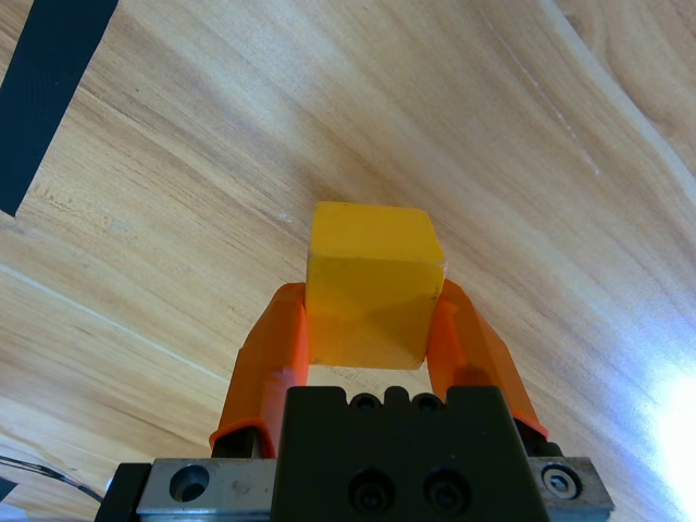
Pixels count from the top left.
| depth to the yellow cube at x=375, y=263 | 12cm |
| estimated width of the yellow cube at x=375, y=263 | 4cm |
